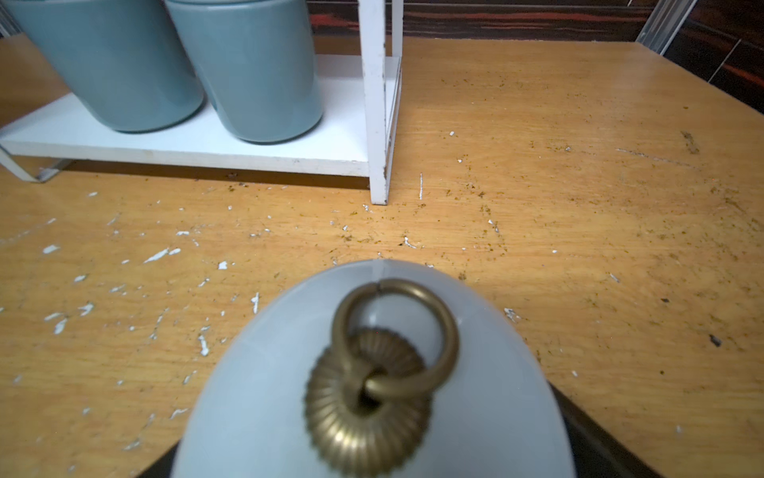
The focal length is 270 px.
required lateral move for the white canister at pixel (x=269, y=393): left
